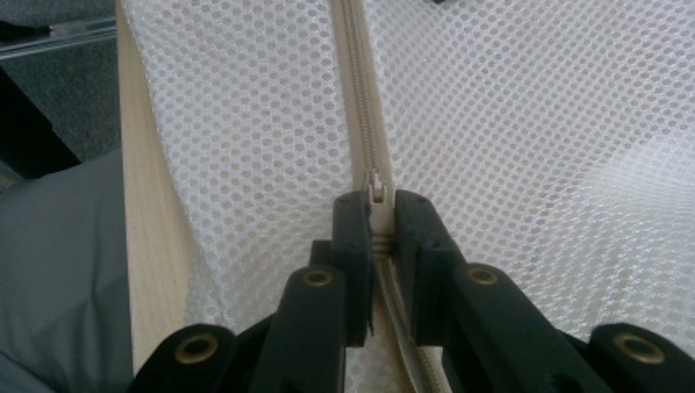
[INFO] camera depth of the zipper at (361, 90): 0.122 m
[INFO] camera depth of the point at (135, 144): 0.157 m
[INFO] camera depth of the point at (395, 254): 0.096 m
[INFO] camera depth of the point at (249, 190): 0.106 m
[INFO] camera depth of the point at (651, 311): 0.105 m
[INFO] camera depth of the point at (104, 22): 0.934 m
